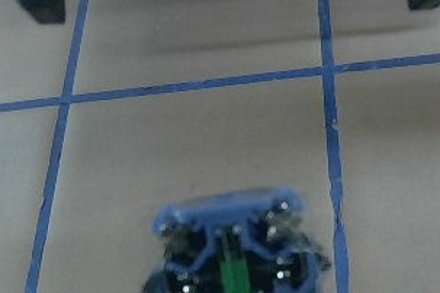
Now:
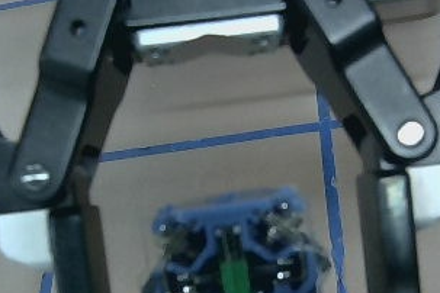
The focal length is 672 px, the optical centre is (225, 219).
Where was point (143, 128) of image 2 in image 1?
[144, 68]
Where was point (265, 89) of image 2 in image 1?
[268, 34]
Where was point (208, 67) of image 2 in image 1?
[212, 11]
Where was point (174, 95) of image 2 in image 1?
[178, 37]
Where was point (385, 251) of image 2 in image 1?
moved
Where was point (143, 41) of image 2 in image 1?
moved
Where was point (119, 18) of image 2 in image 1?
moved
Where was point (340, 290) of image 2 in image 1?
[337, 228]
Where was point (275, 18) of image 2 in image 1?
moved
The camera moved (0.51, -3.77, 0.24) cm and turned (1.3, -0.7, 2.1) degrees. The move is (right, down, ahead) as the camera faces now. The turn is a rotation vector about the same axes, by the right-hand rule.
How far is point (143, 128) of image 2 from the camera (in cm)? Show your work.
Same point in image 1: (144, 68)
Lens distortion: small
Without the rotation = (144, 68) rotated by (-1.3, 0.7, -2.1) degrees = (148, 87)
Parallax in y = 87 - 128 = -41 px
Pixels from centre = 87 - 219 = -132 px
Depth = (focal length · move down - pixels from centre · move ahead) / parallax = (672 · (-3.77) - (-132) · 0.24) / (-41) = (-2533.44 - (-31.68)) / (-41) = -2501.76 / (-41) = 61.0 cm
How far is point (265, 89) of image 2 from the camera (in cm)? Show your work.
Same point in image 1: (268, 34)
Lens distortion: small
Without the rotation = (268, 34) rotated by (-1.3, 0.7, -2.1) degrees = (269, 49)
Parallax in y = 49 - 89 = -40 px
Pixels from centre = 49 - 219 = -170 px
Depth = (focal length · move down - pixels from centre · move ahead) / parallax = (672 · (-3.77) - (-170) · 0.24) / (-40) = (-2533.44 - (-40.8)) / (-40) = -2492.64 / (-40) = 62.3 cm
